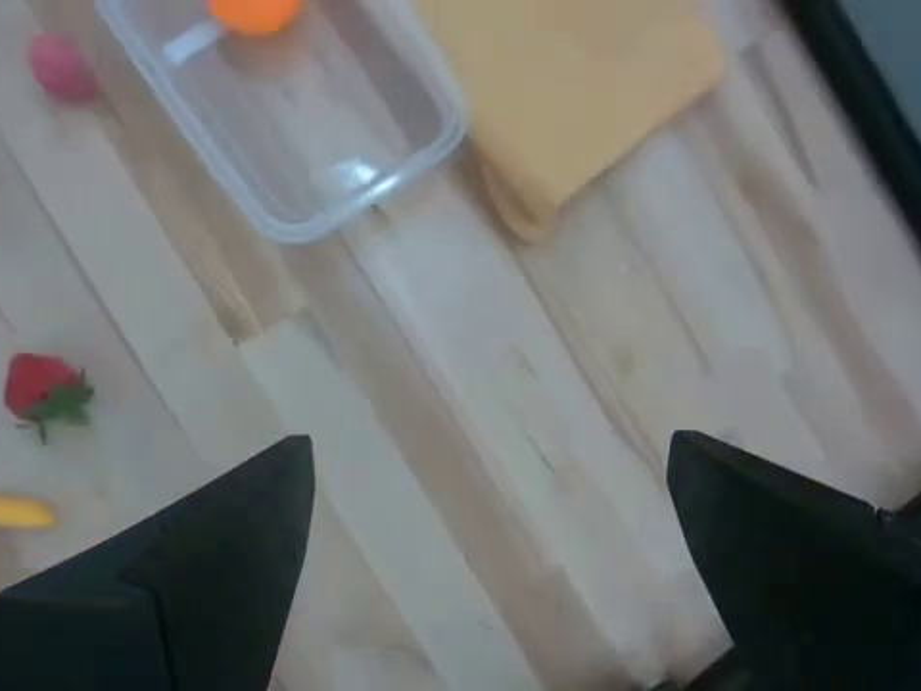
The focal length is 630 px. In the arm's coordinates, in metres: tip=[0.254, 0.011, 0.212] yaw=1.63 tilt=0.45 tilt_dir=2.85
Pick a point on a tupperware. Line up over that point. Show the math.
Tupperware: pixel (300, 116)
Going straight down, the gripper lands at: (384, 411)
Offset right in the picture: about -0.047 m
Offset up in the picture: about 0.161 m
Picture right, in the arm's axes = (cos(yaw), sin(yaw)) = (cos(1.63), sin(1.63)) = (-0.059, 0.998)
Picture up, in the arm's axes = (-sin(yaw), cos(yaw)) = (-0.998, -0.059)
Move = offset right * picture right + offset up * picture up = -0.047 * (-0.059, 0.998) + 0.161 * (-0.998, -0.059) = (-0.158, -0.056) m
Target = tip + move = (0.254, 0.011) + (-0.158, -0.056) = (0.096, -0.045) m
Distance to move = sqrt((-0.158)^2 + (-0.056)^2) = 0.168 m
Already lined up (within 0.02 m)? 0.168 >= 0.02, so no
